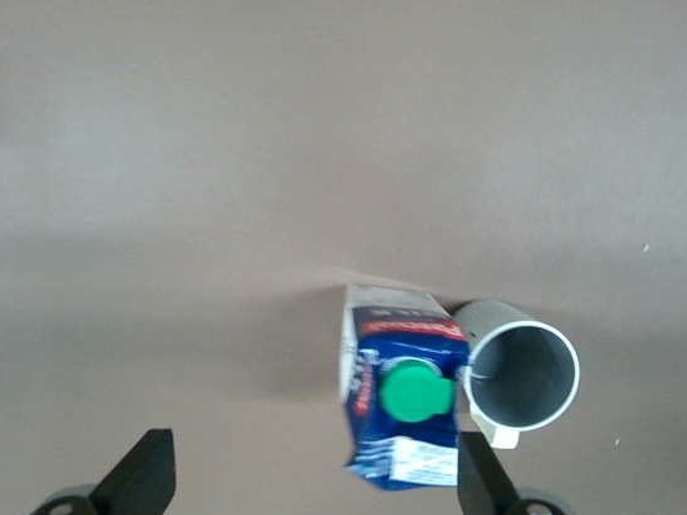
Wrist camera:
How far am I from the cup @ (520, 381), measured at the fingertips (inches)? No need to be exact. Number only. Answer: 12
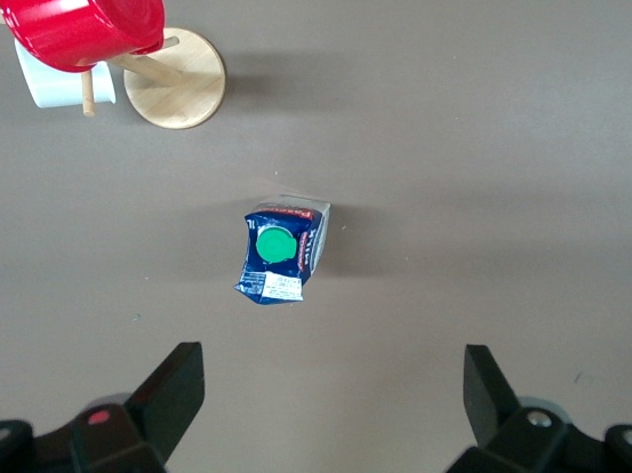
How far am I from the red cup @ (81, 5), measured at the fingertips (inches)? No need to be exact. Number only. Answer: 10
